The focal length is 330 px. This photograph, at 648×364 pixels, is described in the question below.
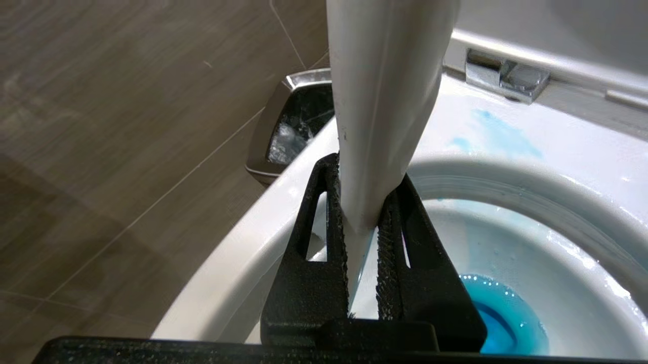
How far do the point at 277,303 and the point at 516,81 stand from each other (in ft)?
0.832

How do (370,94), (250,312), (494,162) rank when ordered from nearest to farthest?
(370,94) < (494,162) < (250,312)

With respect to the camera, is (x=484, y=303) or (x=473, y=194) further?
(x=484, y=303)

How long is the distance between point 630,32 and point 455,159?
119 mm

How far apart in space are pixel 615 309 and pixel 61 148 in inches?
25.48

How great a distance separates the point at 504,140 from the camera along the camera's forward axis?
240mm

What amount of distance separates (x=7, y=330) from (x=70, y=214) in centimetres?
25.1

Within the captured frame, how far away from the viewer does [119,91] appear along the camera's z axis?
0.477 m

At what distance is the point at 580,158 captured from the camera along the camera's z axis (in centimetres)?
21.4

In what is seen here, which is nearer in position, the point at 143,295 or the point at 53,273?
the point at 53,273

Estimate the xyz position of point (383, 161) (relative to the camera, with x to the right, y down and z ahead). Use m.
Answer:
(0.015, -0.005, 0.083)

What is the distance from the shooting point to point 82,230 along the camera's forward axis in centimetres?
54.2

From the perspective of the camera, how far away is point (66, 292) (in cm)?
58.0

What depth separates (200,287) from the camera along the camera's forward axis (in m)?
0.271

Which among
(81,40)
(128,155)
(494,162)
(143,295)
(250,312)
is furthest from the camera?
(143,295)

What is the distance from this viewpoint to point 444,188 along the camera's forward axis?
0.281 meters

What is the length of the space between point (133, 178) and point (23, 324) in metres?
0.331

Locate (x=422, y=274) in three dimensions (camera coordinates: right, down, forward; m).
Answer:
(0.023, 0.022, 0.078)

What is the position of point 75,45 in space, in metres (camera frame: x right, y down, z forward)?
(-0.330, -0.180, 0.423)

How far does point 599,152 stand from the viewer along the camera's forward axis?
0.211 m

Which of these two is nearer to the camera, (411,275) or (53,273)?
(411,275)

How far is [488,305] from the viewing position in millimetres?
329

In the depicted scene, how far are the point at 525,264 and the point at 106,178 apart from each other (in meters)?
0.588
